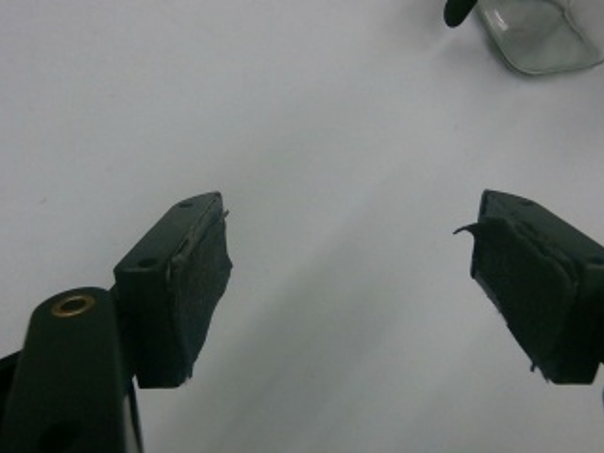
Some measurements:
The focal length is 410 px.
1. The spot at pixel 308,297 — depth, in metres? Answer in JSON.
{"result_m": 0.173}
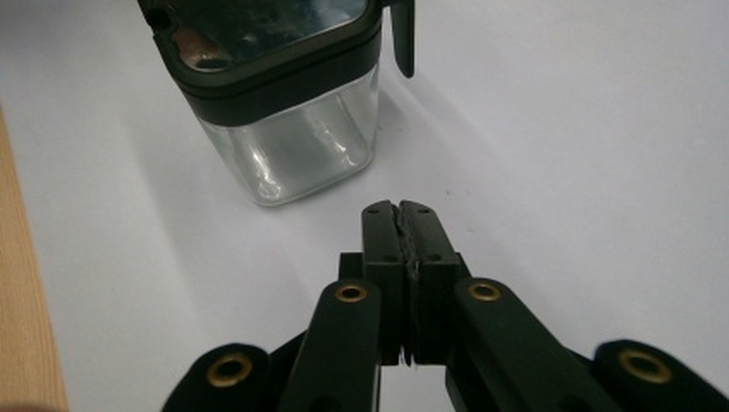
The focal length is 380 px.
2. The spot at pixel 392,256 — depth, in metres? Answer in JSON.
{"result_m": 0.079}
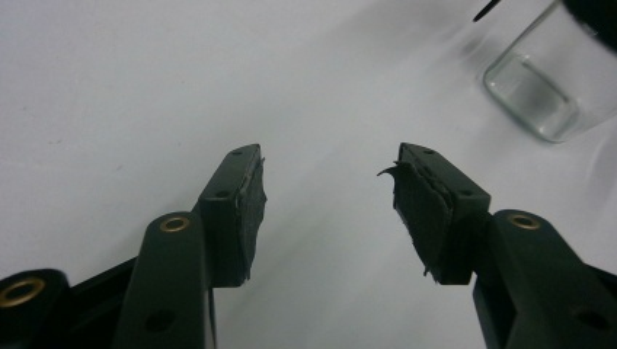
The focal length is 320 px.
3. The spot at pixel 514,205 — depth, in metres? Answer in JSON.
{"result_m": 0.193}
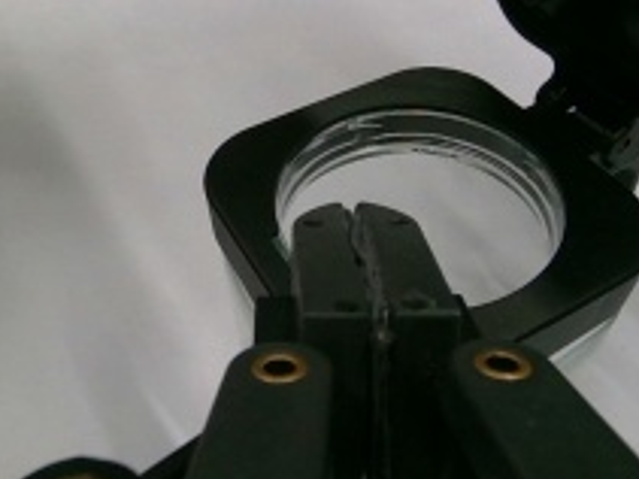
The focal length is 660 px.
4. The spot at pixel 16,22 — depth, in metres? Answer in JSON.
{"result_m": 0.332}
